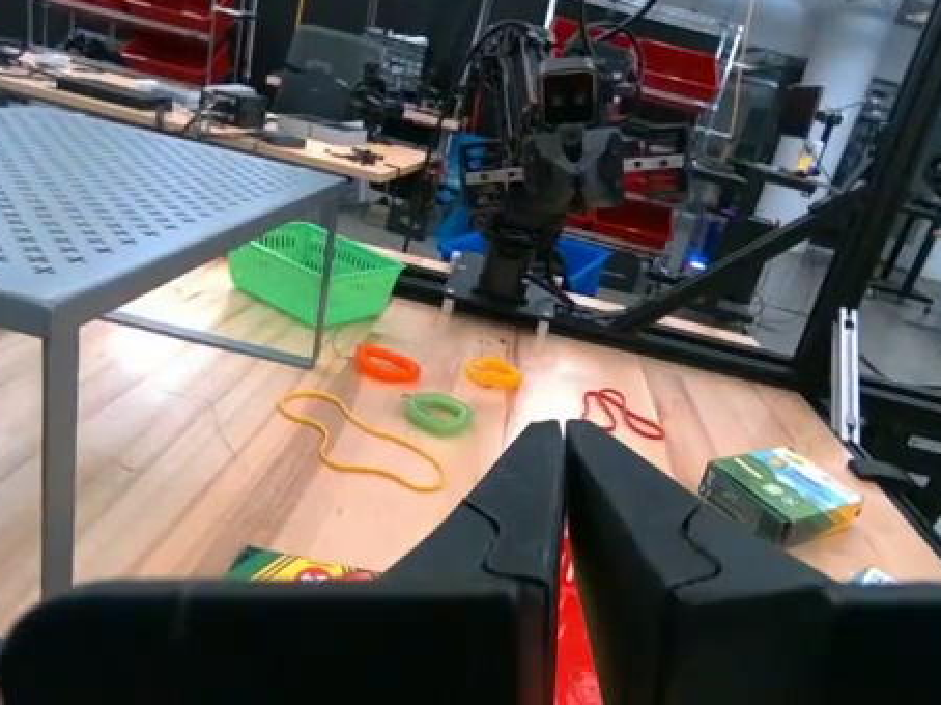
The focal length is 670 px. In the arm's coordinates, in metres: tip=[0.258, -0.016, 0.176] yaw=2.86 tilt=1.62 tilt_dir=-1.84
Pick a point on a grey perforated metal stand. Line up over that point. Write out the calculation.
Grey perforated metal stand: at (27, 214)
Spot straight below the gripper: below the picture
Error right in the picture ≈ -0.201 m
Error up in the picture ≈ 0.171 m
Picture right, in the arm's axes = (cos(yaw), sin(yaw)) = (cos(2.86), sin(2.86)) = (-0.961, 0.278)
Picture up, in the arm's axes = (-sin(yaw), cos(yaw)) = (-0.278, -0.961)
Move = error right * picture right + error up * picture up = -0.201 * (-0.961, 0.278) + 0.171 * (-0.278, -0.961) = (0.146, -0.220) m
New position = tip + move = (0.258, -0.016) + (0.146, -0.220) = (0.404, -0.236) m
Distance to move = sqrt(0.146^2 + (-0.220)^2) = 0.264 m
Lined up before moving (within 0.02 m)? 0.264 >= 0.02, so no
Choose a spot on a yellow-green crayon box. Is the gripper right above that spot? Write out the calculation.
Yellow-green crayon box: at (763, 486)
Spot straight below the gripper: below the picture
Error right in the picture ≈ 0.209 m
Error up in the picture ≈ 0.324 m
Picture right, in the arm's axes = (cos(yaw), sin(yaw)) = (cos(2.86), sin(2.86)) = (-0.961, 0.278)
Picture up, in the arm's axes = (-sin(yaw), cos(yaw)) = (-0.278, -0.961)
Move = error right * picture right + error up * picture up = 0.209 * (-0.961, 0.278) + 0.324 * (-0.278, -0.961) = (-0.291, -0.253) m
New position = tip + move = (0.258, -0.016) + (-0.291, -0.253) = (-0.033, -0.269) m
Distance to move = sqrt((-0.291)^2 + (-0.253)^2) = 0.386 m
Lined up (within 0.02 m)? 0.386 >= 0.02, so no
